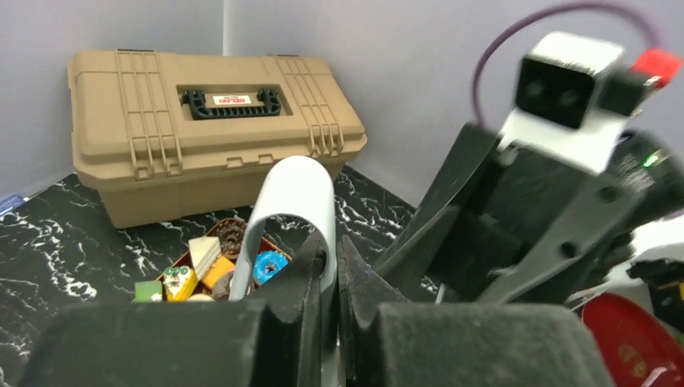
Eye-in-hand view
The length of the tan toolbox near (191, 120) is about 428 mm.
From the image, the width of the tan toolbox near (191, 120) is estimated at 264 mm.
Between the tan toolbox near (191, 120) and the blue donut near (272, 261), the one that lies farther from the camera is the blue donut.
